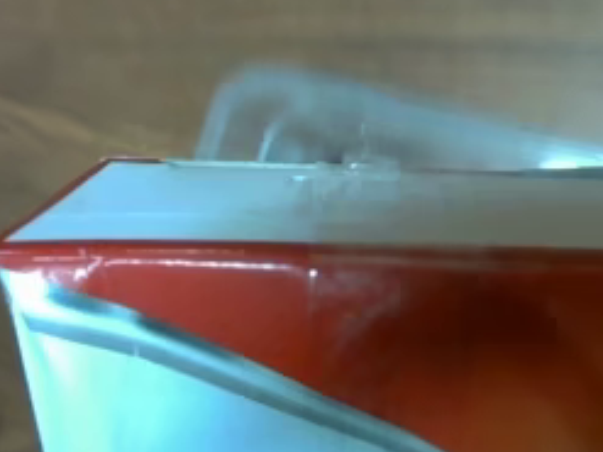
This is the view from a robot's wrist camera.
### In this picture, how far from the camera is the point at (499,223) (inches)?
Roughly 2.6 inches

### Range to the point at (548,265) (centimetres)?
Roughly 5.9 centimetres

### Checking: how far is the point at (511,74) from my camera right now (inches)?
Roughly 13.4 inches

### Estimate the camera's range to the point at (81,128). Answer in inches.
Roughly 16.8 inches

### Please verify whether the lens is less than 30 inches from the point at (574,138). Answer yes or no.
Yes

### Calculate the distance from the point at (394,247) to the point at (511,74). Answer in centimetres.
Roughly 30.0 centimetres

